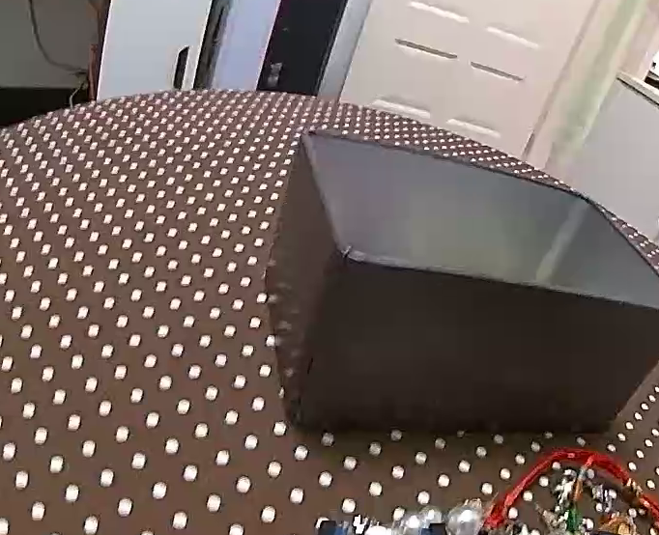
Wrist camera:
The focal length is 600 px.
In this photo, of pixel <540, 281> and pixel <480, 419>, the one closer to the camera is pixel <540, 281>.
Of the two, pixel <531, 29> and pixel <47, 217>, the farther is pixel <531, 29>.
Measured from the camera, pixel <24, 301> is 21.1 cm away.
